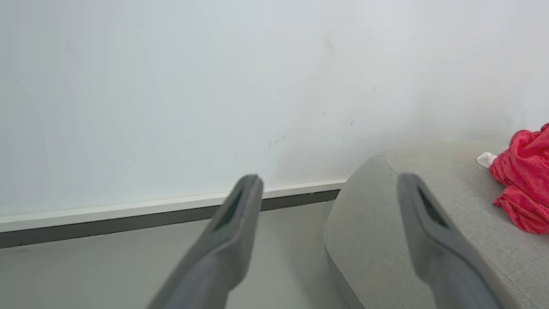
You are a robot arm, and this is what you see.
Q1. Depth of the spot at 6,134 from the viewer, in centimetres?
A1. 55.1 centimeters.

Q2. What's the depth to the spot at 369,86, in centimetres?
A2. 77.8 centimeters.

Q3. Based on this photo, what's the distance between the spot at 193,154 and the spot at 175,103, in centimetres?
A3. 12.1 centimeters.

Q4. Say the depth of the spot at 193,154. [centimetres]
A4. 70.2 centimeters.

Q5. Checking: how far is the spot at 358,222 from my camera right now, in centimetres?
A5. 56.5 centimeters.

Q6. Where along the depth axis is the spot at 347,270, counting from the camera, in centimetres?
A6. 59.4 centimeters.

Q7. Camera-to-spot at 175,103 range, in centimetres?
A7. 62.5 centimeters.

Q8. Estimate how far from the lens the spot at 99,176 is. [centimetres]
A8. 65.1 centimeters.

